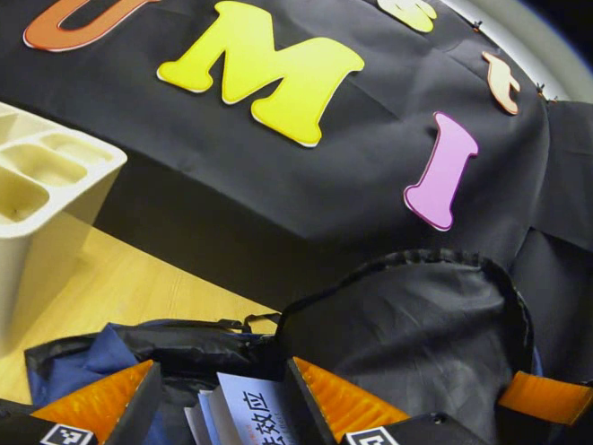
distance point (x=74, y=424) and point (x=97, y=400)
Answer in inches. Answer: My estimate is 0.9 inches.
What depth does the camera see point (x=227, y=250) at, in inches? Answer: Its depth is about 20.4 inches.
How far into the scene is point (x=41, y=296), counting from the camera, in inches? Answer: 6.8 inches from the camera.
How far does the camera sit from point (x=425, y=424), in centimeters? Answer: Roughly 6.6 centimeters from the viewpoint.
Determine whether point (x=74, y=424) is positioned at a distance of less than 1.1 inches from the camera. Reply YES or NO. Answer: NO.
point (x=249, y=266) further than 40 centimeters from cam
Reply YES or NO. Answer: YES.
